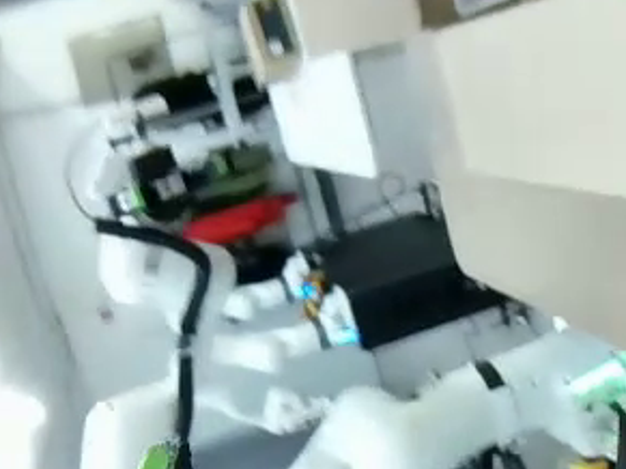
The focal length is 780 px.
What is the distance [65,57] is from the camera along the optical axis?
589.9 centimetres

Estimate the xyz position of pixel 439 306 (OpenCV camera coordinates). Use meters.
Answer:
(0.479, 0.272, 2.917)

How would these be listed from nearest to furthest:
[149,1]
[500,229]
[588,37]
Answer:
1. [588,37]
2. [500,229]
3. [149,1]

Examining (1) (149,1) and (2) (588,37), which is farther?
(1) (149,1)

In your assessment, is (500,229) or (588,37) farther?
(500,229)

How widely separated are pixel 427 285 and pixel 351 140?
3.949 ft

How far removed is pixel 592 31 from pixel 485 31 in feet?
0.515

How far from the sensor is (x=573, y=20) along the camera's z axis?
1.507ft

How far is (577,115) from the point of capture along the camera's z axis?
489 mm

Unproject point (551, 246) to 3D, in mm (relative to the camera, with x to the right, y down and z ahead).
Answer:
(257, 12, 816)

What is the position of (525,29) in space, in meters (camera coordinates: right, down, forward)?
(0.148, -0.146, 0.522)

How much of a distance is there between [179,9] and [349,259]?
3.693m

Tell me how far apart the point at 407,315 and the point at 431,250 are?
333 mm

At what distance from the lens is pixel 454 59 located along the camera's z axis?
67.0 cm

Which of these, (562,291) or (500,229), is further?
(500,229)

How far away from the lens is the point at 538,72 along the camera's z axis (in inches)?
20.69

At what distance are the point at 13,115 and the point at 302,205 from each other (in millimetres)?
2401

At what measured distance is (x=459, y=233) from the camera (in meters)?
1.100

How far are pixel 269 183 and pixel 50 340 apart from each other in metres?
2.031

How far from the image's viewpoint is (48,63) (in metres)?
5.872

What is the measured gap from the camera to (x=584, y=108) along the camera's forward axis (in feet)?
1.573

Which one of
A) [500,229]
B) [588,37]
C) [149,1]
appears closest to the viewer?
[588,37]

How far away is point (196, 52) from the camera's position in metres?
6.102
